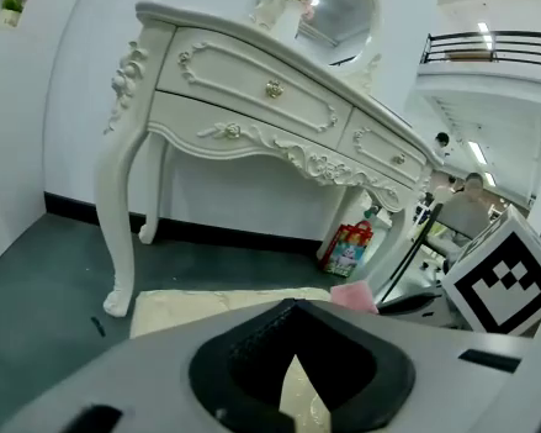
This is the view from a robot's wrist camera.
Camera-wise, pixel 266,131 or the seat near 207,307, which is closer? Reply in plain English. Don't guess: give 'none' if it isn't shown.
The seat near 207,307 is closer.
